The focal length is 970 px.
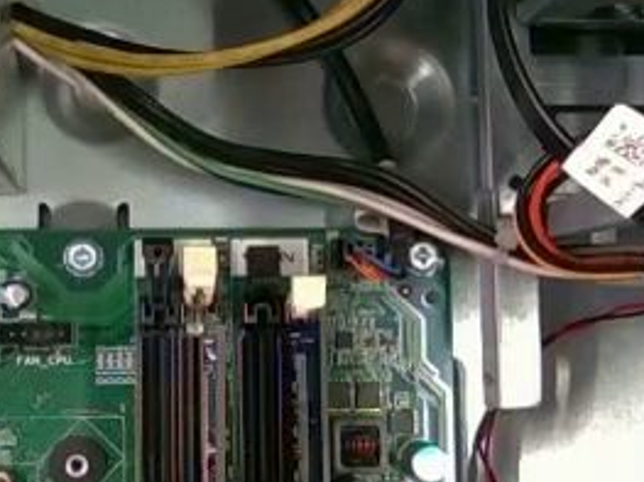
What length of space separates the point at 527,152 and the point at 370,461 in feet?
0.256

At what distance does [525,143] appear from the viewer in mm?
228

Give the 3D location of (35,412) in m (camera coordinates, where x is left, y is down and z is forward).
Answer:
(0.059, 0.036, 0.195)

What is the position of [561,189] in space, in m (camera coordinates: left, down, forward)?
(-0.045, -0.010, 0.195)

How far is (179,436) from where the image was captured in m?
0.195

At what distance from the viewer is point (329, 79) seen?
0.225 metres

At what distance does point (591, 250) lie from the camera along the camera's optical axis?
0.203m

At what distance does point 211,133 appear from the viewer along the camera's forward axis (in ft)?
0.712

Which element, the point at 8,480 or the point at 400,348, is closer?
the point at 8,480

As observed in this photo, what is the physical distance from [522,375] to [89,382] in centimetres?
9.5

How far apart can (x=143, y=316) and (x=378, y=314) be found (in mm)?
50

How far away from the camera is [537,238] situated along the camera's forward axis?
198mm

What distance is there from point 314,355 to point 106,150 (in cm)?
6.7

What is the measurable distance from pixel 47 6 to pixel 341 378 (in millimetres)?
106

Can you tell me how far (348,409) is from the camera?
206mm

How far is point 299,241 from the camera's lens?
0.690ft

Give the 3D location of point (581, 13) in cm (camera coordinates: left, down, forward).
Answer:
(-5.6, -5.0, 22.6)

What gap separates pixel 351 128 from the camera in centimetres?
22.4

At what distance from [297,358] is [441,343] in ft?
0.127
